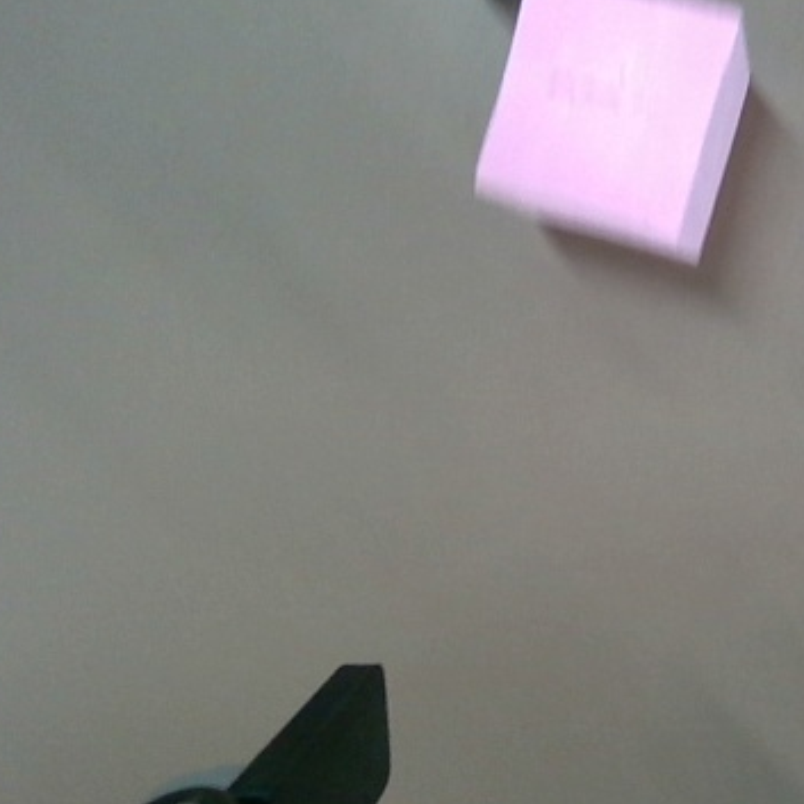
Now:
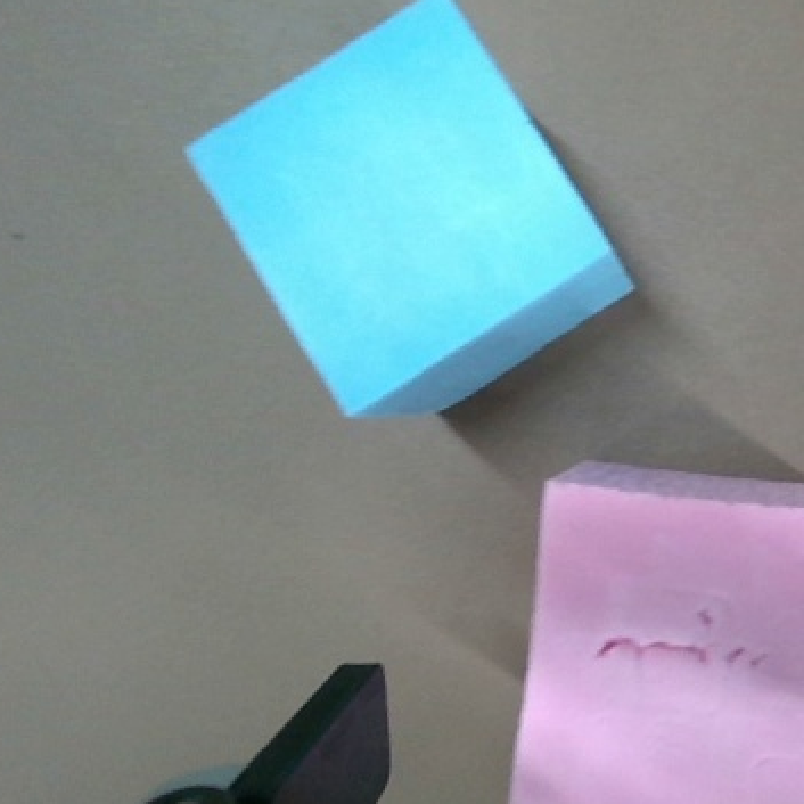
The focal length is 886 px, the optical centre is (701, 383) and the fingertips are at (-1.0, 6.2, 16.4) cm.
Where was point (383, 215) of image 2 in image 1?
out of view
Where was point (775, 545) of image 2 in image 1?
[676, 33]
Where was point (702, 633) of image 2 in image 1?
[619, 78]
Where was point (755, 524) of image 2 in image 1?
[664, 17]
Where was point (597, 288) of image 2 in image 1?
out of view
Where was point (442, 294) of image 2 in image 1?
out of view
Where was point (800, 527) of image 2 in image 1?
[694, 23]
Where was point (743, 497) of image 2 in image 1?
out of view
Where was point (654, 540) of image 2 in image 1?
[595, 18]
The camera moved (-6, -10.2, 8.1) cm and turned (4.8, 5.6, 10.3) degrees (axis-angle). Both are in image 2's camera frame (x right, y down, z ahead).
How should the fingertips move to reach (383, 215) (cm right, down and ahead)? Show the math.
Match in image 1: out of view, so can't triangulate
Estimated depth ≈ 16.6 cm
Right of the camera = (x − centre x) × depth / focal length = (383 − 701) × 16.6 / 886 = -6.0 cm
Down from the camera = (y − centre y) × depth / focal length = (215 − 383) × 16.6 / 886 = -3.1 cm
Offset = (right, down, depth) − fingertips = (-6.0, -3.1, 16.6) − (-1.0, 6.2, 16.4) = (-5.0, -9.3, 0.2) cm
Would the fingertips close on that exact spot? no
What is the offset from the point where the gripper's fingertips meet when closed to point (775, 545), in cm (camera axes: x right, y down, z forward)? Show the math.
Match in image 1: (676, 33)
Lens distortion: small
With the camera's turn undone = (676, 33) rotated by (-4.8, -5.6, -10.3) degrees = (536, 130)
Parallax in y = 130 − 545 = -415 px
Pixels from centre = 130 − 383 = -253 px
Depth = (focal length × move down − pixels from centre × move ahead) / parallax = (886 × (-10.2) − (-253) × 8.1) / (-415) = (-9037.2 − (-2049.3)) / (-415) = -6987.9 / (-415) = 16.8 cm
Right of the camera = (x − centre x) × depth / focal length = (775 − 701) × 16.8 / 886 = 1.4 cm
Down from the camera = (y − centre y) × depth / focal length = (545 − 383) × 16.8 / 886 = 3.1 cm
Offset = (right, down, depth) − fingertips = (1.4, 3.1, 16.8) − (-1.0, 6.2, 16.4) = (2.4, -3.1, 0.4) cm
Would the fingertips close on that exact spot? no
